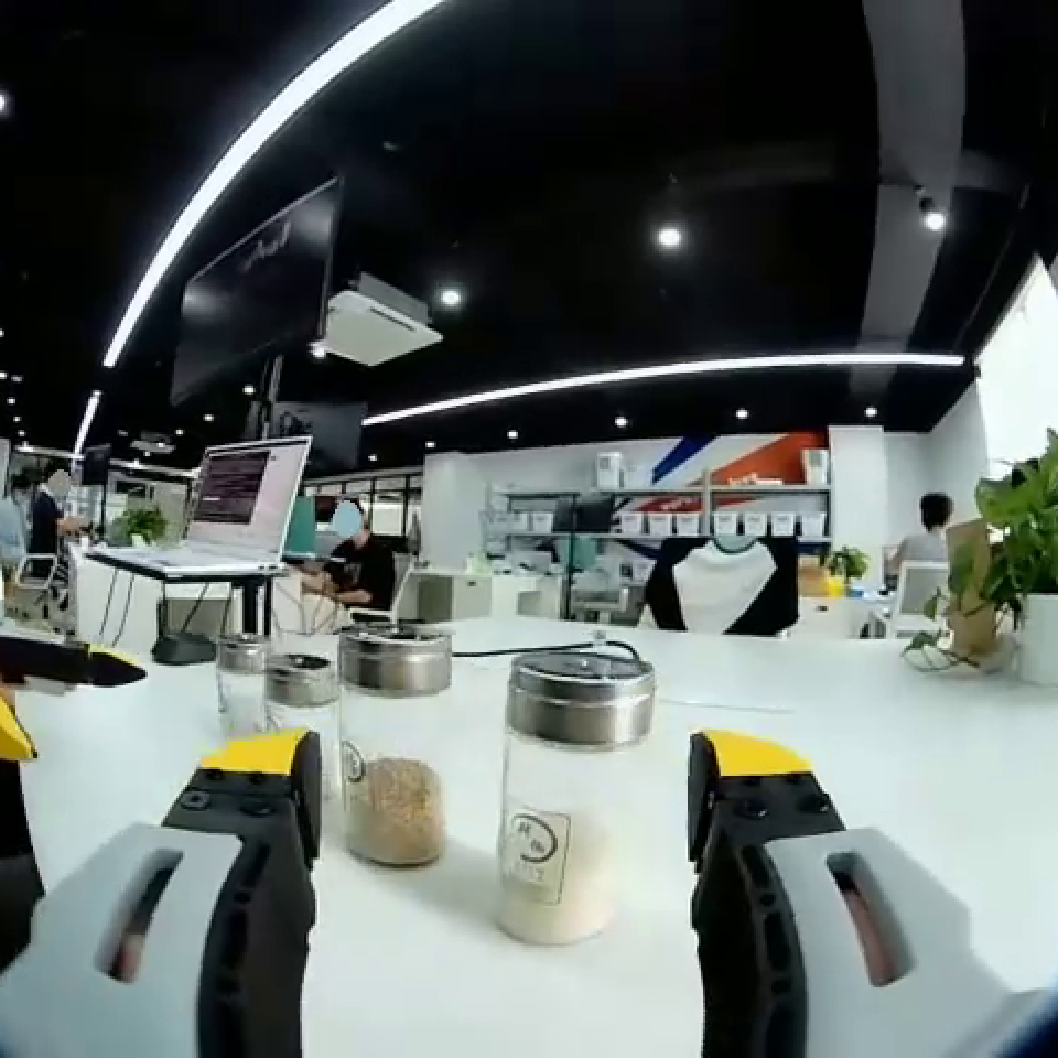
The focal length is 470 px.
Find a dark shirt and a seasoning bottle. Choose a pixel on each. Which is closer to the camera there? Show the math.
Dark shirt: at (369, 567), depth: about 248.8 cm
Seasoning bottle: at (300, 684), depth: about 23.3 cm
Comparison: 23.3 < 248.8
Answer: seasoning bottle
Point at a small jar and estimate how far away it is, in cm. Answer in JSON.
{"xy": [580, 706], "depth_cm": 13.7}
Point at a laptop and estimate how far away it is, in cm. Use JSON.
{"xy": [247, 490], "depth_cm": 81.0}
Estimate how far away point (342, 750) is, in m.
0.19
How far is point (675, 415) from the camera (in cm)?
515.6
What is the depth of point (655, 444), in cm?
533.4
